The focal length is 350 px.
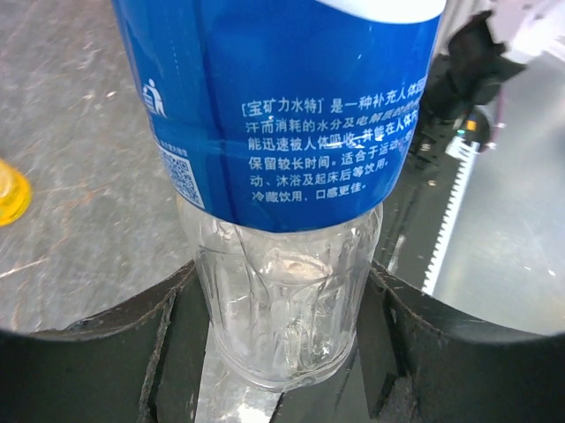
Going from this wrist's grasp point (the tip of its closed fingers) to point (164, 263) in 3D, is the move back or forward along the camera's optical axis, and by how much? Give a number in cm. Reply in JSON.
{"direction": "forward", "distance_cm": 24.0}

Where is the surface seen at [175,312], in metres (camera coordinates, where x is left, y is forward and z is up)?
(0.029, 0.090, -0.026)

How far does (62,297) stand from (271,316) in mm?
341

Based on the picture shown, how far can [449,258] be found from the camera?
47.0cm

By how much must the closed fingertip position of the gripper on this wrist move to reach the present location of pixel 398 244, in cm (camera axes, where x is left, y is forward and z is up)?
(-14.9, 30.9, -2.3)

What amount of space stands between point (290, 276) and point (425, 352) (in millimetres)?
45

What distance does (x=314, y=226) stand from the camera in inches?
3.11

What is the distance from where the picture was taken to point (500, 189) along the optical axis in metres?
0.522

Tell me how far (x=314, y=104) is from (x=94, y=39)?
19.89 inches

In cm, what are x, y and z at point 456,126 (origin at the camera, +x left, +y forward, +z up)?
(-26.0, 53.0, 13.3)

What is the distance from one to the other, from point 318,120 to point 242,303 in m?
0.070

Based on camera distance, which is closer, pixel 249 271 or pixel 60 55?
pixel 249 271

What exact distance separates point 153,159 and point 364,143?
39.6cm

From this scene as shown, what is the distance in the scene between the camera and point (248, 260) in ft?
0.327

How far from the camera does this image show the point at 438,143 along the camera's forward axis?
0.508m

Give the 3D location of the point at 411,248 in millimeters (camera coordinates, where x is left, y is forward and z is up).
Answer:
(-165, 460, -48)

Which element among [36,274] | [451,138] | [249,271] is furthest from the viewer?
[451,138]

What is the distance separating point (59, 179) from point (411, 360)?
1.415ft

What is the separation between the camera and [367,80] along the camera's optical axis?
6.1 centimetres

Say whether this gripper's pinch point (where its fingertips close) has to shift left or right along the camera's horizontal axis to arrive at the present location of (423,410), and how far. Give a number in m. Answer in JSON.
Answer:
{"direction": "right", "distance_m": 0.030}

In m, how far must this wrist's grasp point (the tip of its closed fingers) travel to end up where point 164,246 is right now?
0.283

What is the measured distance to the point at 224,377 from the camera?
0.371 metres

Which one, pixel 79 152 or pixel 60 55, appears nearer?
pixel 79 152

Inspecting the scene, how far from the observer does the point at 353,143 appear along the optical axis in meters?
0.068

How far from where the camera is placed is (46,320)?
0.349 m

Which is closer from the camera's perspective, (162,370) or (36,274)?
(162,370)

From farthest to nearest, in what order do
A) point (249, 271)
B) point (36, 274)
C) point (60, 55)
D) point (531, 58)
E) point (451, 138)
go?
point (451, 138) > point (60, 55) > point (531, 58) > point (36, 274) > point (249, 271)
